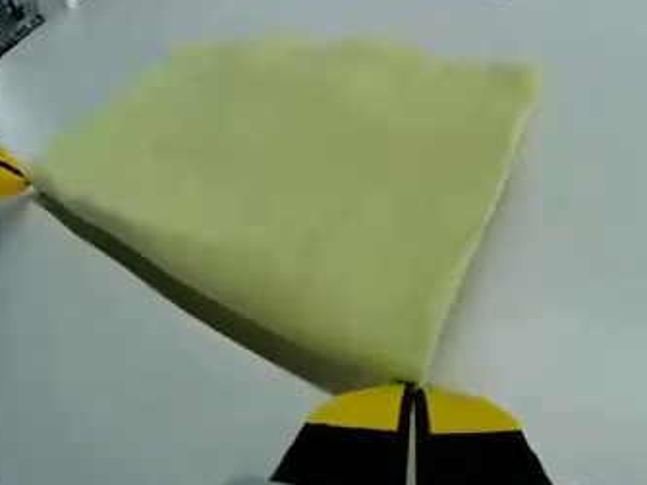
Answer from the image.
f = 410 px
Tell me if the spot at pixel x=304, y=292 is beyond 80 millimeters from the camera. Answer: yes
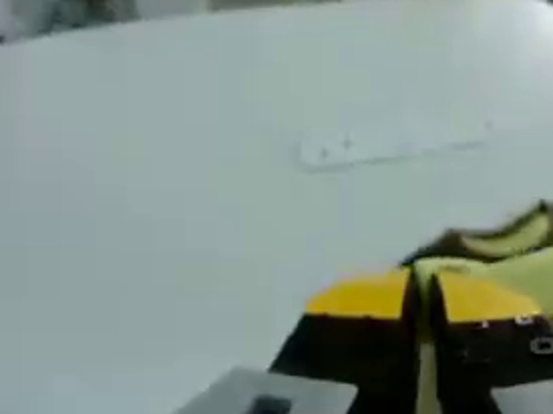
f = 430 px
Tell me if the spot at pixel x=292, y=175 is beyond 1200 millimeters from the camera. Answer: no
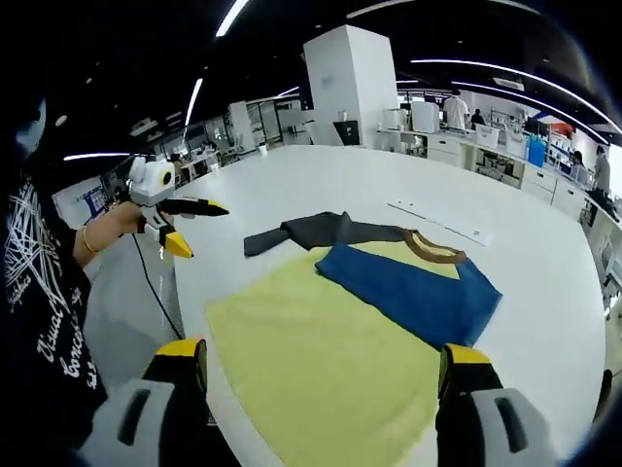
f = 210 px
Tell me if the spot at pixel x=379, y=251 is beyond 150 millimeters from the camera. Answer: yes
